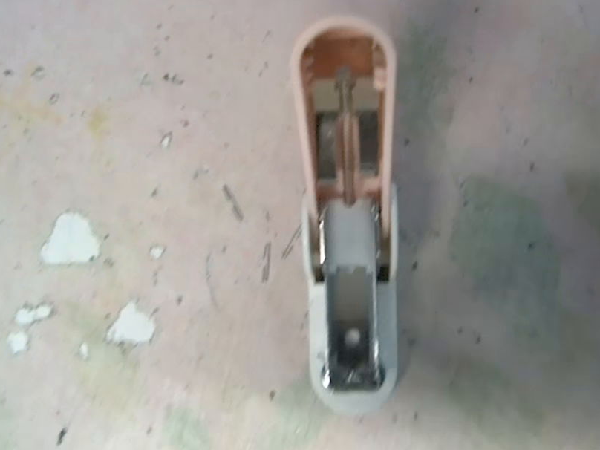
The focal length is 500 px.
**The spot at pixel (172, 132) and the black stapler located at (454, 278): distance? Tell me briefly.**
This photo doesn't show any black stapler.

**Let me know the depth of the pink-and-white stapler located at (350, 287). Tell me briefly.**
The distance between the lens and the pink-and-white stapler located at (350, 287) is 15.0 centimetres.

